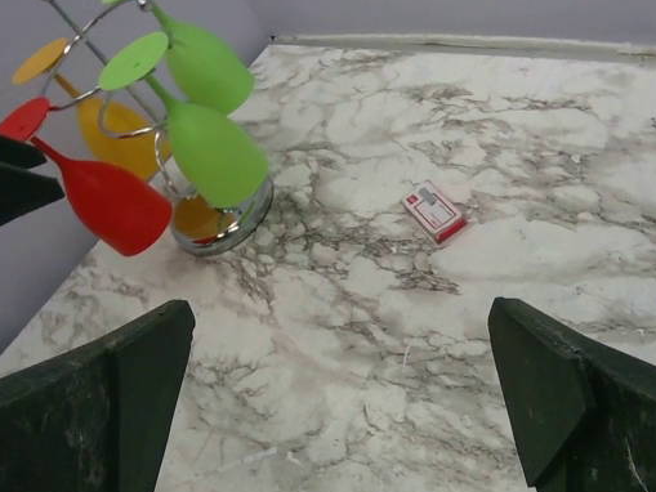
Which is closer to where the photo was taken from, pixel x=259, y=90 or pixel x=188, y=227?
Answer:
pixel x=188, y=227
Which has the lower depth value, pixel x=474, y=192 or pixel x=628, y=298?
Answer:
pixel x=628, y=298
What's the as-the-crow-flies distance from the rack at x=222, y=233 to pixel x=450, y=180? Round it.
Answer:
28 centimeters
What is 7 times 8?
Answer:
7 times 8 is 56.
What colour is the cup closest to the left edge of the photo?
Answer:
It is red.
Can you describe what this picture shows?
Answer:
A metal stand holding colourful plastic goblets is on the left, with a small red and white box lying to its right and dark gripper parts at the edges of the view.
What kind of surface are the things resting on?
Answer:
They are on a white surface with a grey and brown marble pattern.
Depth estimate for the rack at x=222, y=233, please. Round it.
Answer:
63 centimeters
